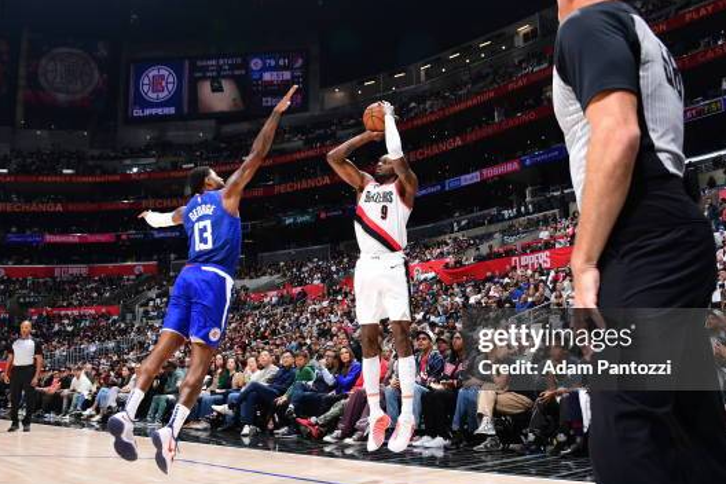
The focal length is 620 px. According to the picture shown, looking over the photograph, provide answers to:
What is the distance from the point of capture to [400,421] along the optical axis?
460 cm

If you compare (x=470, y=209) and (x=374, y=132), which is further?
(x=470, y=209)

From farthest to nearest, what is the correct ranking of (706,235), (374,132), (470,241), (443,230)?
(443,230) → (470,241) → (374,132) → (706,235)

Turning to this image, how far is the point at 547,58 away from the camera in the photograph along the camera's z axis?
31785 millimetres

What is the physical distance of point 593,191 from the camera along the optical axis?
1355mm

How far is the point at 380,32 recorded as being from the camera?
132ft

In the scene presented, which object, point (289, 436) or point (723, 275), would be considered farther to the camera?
point (723, 275)

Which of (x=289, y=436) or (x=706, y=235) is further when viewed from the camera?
(x=289, y=436)

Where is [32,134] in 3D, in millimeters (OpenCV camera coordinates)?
(-23995, -7823, 45950)

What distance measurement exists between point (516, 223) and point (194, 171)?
75.8ft

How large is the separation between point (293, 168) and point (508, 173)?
52.5 ft

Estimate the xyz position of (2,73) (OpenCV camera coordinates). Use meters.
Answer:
(-24.76, -11.55, 43.62)

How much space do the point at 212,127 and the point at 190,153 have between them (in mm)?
3388

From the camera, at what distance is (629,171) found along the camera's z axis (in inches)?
52.7

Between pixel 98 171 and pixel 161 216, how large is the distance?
41682mm

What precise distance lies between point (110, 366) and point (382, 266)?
1750cm

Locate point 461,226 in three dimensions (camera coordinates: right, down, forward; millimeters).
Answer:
(4862, -777, 30315)

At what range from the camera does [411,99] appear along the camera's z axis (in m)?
38.9

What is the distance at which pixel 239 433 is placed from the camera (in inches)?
327

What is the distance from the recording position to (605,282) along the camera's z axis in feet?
4.57

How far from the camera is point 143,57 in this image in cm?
4656

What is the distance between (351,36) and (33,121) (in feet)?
77.6

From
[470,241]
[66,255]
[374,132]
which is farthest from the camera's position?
[66,255]
